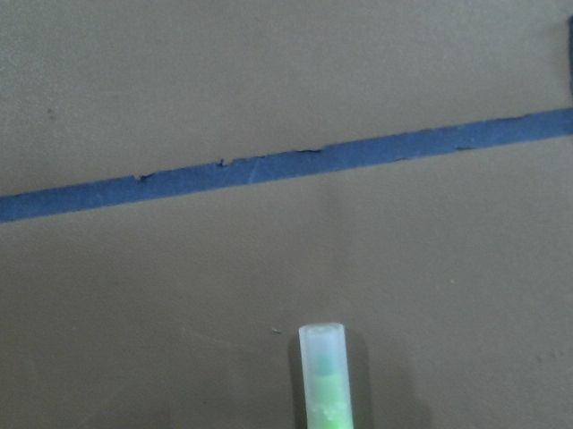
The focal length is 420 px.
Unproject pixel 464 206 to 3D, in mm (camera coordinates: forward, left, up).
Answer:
(154, -66, 4)

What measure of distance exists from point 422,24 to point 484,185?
6.5cm

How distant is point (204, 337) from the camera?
15.4 cm

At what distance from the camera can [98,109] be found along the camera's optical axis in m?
0.16

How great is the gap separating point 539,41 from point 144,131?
0.502 feet

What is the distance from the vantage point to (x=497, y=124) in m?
0.15

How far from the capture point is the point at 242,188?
0.16 metres

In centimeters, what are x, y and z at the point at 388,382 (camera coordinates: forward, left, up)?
(15.2, -3.7, -6.1)

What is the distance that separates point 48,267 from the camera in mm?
156

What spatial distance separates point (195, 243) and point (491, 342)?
0.378 feet

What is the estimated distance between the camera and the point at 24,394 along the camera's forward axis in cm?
15.5

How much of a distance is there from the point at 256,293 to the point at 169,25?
0.11 metres

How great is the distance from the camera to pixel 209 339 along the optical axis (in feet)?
0.51

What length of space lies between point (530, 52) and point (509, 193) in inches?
2.14

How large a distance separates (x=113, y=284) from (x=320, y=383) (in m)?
0.08

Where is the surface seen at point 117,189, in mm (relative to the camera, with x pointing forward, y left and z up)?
(157, 64, 10)

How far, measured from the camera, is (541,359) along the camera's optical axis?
152 millimetres

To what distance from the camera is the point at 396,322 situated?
6.03 inches
